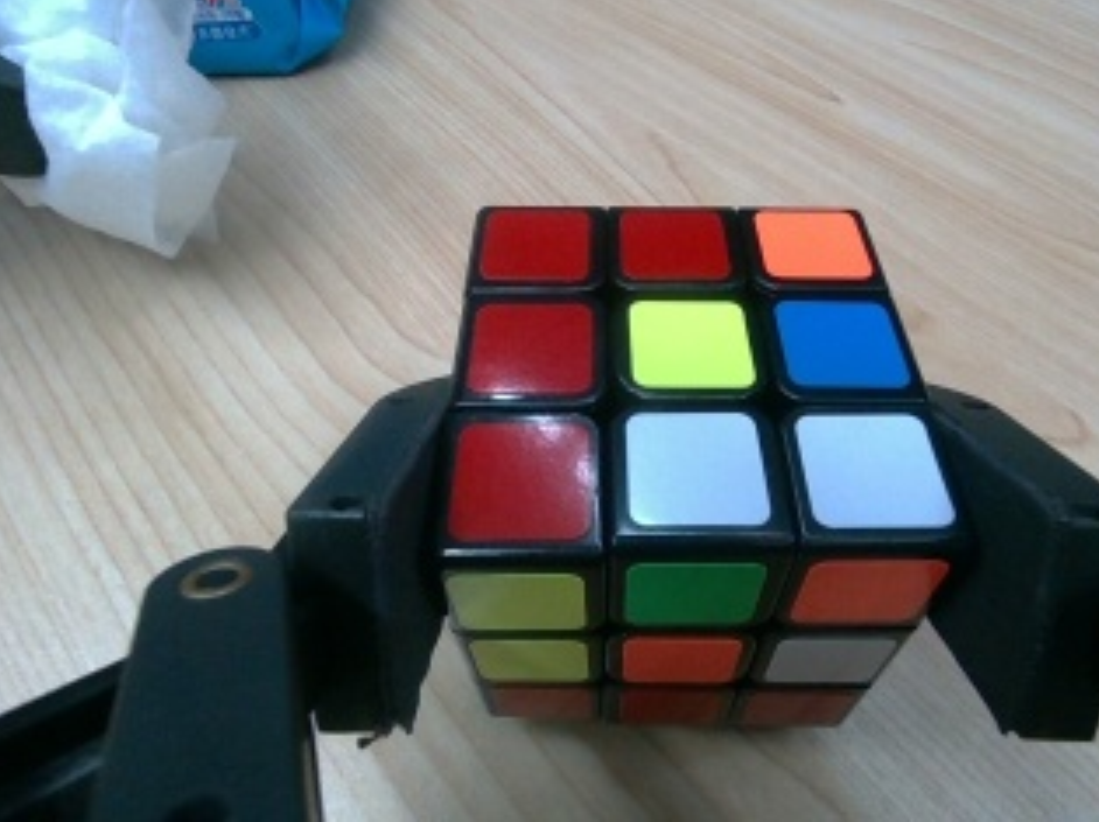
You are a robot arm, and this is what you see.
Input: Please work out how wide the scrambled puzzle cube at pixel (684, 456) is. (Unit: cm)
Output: 4.8 centimeters
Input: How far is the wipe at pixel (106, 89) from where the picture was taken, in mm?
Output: That's 146 millimeters.
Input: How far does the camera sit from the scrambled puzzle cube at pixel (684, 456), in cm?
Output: Estimated at 7.4 centimeters.
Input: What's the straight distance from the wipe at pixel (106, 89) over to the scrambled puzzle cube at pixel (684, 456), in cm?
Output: ~14.3 centimeters
